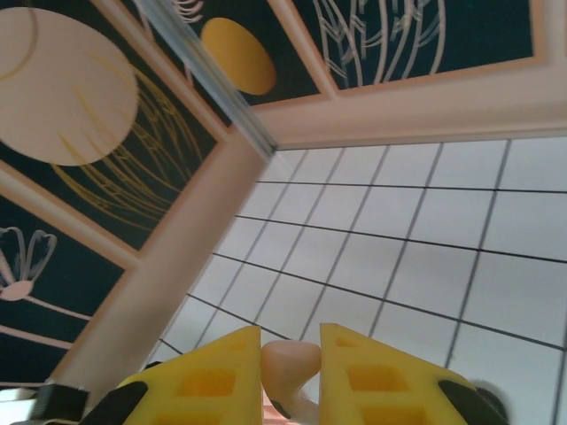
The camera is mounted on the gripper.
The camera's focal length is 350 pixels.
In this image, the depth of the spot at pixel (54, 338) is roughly 61 cm.
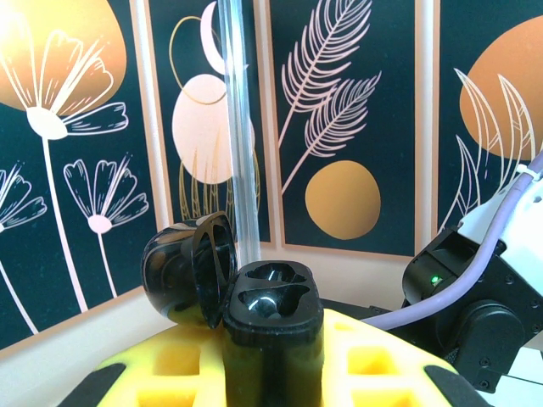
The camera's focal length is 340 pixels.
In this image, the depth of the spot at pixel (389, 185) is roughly 70 cm.
